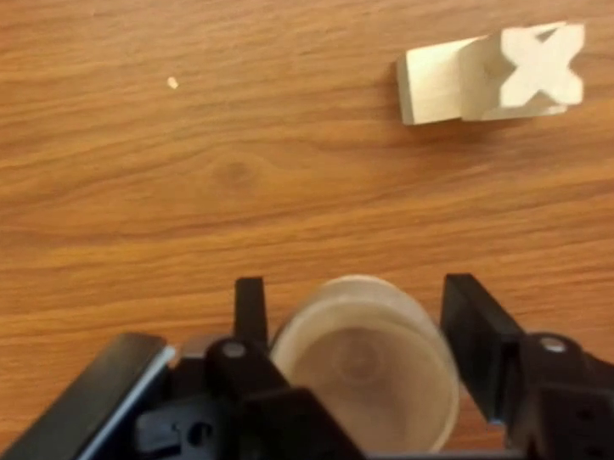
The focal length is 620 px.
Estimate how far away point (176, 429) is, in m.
0.12
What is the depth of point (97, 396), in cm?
10.7
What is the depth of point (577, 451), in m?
0.09
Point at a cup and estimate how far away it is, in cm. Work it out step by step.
Position in the image: (368, 378)
Edge pixels: (307, 300), (452, 432)
Size in the image = √((452 - 307)² + (432 - 300)²) = 196 px
Physical size ≈ 4.8 cm
Distance = focal length · physical size / size in the image = 620 · 4.8 / 196 = 15.2 cm
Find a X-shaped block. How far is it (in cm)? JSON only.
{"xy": [542, 68], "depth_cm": 20.9}
